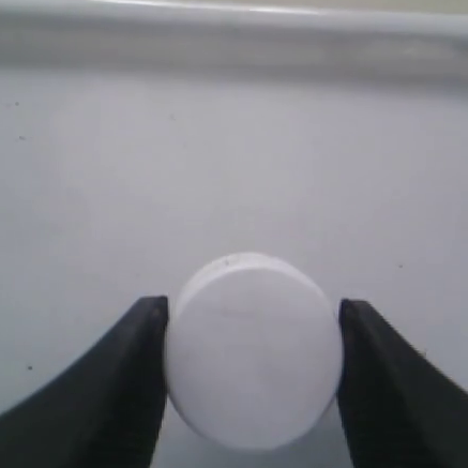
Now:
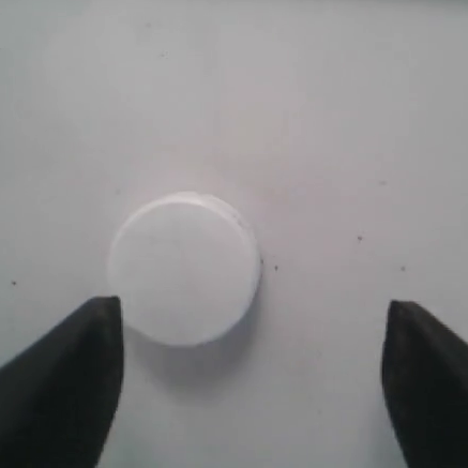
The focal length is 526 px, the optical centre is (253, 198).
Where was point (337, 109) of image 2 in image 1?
[352, 189]
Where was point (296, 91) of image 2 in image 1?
[311, 172]
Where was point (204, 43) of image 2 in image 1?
[222, 125]
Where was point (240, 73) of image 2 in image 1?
[257, 154]
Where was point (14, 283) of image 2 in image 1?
[29, 360]
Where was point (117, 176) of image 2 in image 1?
[136, 252]
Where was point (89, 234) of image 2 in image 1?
[106, 310]
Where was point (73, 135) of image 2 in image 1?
[93, 212]
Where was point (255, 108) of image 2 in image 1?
[272, 188]
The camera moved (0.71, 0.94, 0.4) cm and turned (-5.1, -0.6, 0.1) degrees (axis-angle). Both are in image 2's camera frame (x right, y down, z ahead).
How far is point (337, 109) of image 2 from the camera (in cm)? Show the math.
Match in image 1: (352, 189)
Lens distortion: small
Without the rotation = (352, 189) rotated by (5.1, 0.6, -0.1) degrees = (358, 142)
Disparity in y = 142 - 109 = 33 px
Pixels from centre = 142 - 198 = -56 px
Depth = (focal length * move down - pixels from centre * move ahead) / disparity = (526 * 0.94 - (-56) * 0.4) / 33 = (494.44 - (-22.4)) / 33 = 516.84 / 33 = 15.7 cm
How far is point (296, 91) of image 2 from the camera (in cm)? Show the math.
Match in image 1: (311, 172)
Lens distortion: small
Without the rotation = (311, 172) rotated by (5.1, 0.6, -0.1) degrees = (317, 125)
Disparity in y = 125 - 91 = 34 px
Pixels from centre = 125 - 198 = -73 px
Depth = (focal length * move down - pixels from centre * move ahead) / disparity = (526 * 0.94 - (-73) * 0.4) / 34 = (494.44 - (-29.2)) / 34 = 523.64 / 34 = 15.4 cm
